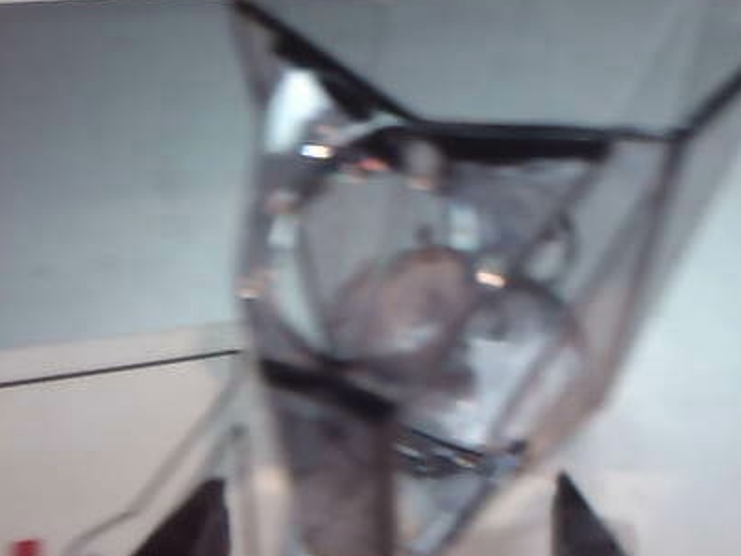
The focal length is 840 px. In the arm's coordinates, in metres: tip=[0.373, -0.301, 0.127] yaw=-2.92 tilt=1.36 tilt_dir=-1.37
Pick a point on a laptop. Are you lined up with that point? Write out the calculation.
Laptop: at (34, 152)
Where the gripper would land if lowered straight down: below the image
Offset right in the image ~ -0.102 m
Offset up in the image ~ 0.122 m
Image right, in the arm's axes = (cos(yaw), sin(yaw)) = (cos(-2.92), sin(-2.92)) = (-0.976, -0.220)
Image up, in the arm's axes = (-sin(yaw), cos(yaw)) = (0.220, -0.976)
Move = offset right * image right + offset up * image up = -0.102 * (-0.976, -0.220) + 0.122 * (0.220, -0.976) = (0.126, -0.097) m
Goal = tip + move = (0.373, -0.301) + (0.126, -0.097) = (0.499, -0.398) m
Distance to move = sqrt(0.126**2 + (-0.097)**2) = 0.159 m
Lined up (within 0.02 m)? 0.159 >= 0.02, so no
